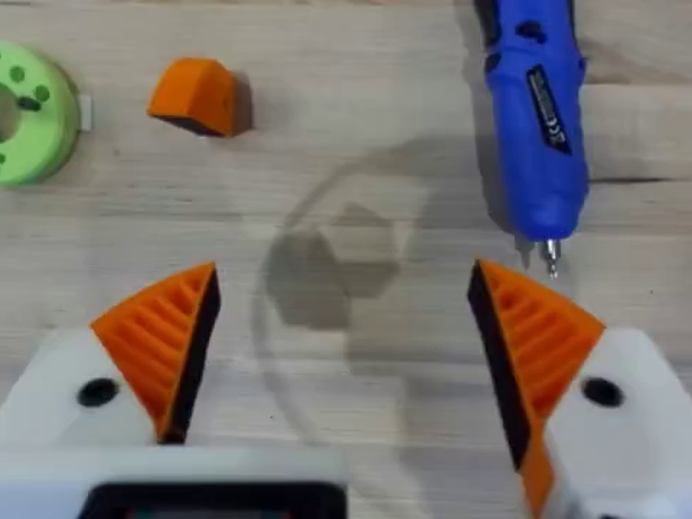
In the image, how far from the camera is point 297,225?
0.34 meters

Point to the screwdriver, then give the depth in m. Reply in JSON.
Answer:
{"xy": [535, 123], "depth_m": 0.288}

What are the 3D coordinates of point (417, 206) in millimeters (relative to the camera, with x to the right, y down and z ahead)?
(45, -34, 337)

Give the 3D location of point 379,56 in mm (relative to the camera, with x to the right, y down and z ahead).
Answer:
(21, -127, 328)

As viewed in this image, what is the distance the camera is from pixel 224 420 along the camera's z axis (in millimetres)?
359

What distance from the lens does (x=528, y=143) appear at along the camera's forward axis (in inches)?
11.43

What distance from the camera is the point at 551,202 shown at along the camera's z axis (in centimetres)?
29.2

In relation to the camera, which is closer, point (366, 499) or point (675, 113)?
point (675, 113)

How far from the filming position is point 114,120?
33.8 centimetres

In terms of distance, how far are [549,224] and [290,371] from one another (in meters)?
0.19

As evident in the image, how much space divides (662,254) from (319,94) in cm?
23.9

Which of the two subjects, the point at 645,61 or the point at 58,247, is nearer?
the point at 645,61

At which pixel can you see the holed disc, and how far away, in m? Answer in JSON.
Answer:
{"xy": [2, 111], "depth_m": 0.338}

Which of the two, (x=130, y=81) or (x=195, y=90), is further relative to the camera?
(x=130, y=81)

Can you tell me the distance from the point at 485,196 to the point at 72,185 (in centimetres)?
26.9

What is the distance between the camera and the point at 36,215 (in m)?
0.35

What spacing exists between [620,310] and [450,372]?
0.377 ft

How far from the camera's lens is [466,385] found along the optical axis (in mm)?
350

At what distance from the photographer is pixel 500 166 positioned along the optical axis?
308 millimetres
